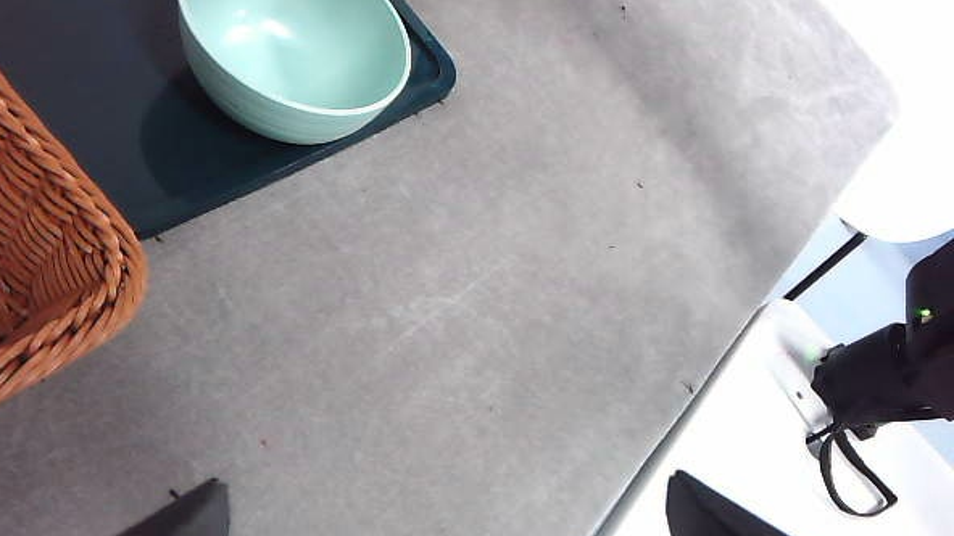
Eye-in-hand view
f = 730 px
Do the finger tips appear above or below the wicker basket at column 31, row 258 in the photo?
below
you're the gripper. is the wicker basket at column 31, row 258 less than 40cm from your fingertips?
yes
